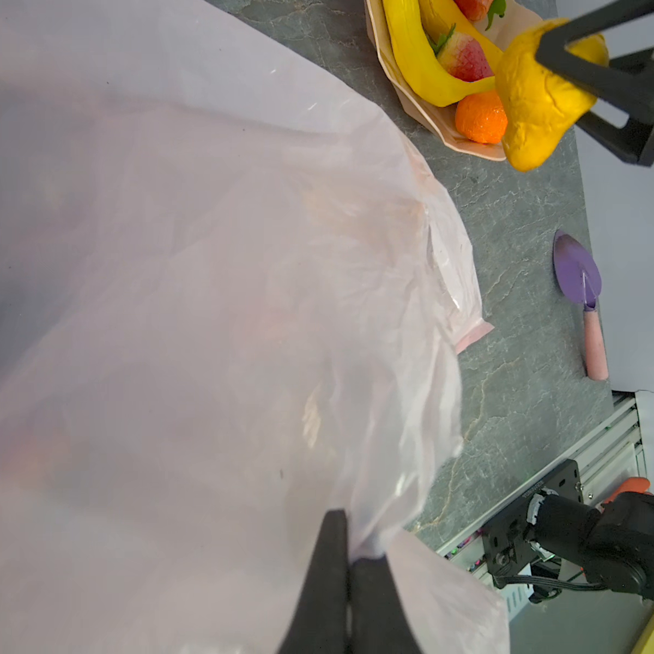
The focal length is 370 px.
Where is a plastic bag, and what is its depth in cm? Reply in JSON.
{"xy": [15, 182], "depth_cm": 20.4}
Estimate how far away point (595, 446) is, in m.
0.559
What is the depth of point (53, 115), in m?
0.209
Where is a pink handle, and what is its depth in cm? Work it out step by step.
Pixel: (593, 330)
Endpoints: (589, 311), (599, 379)
Apparent span = sqrt((599 - 589)**2 + (379 - 311)**2) = 69 px
Actual span ~ 9.7 cm
Distance from the camera = focal length * actual span / apparent span = 370 * 9.7 / 69 = 52.0 cm
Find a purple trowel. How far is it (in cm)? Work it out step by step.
Pixel: (579, 278)
Endpoints: (563, 232), (608, 368)
Apparent span = sqrt((608 - 563)**2 + (368 - 232)**2) = 143 px
Actual span ~ 20.2 cm
Distance from the camera = focal length * actual span / apparent span = 370 * 20.2 / 143 = 52.3 cm
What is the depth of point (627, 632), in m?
0.579
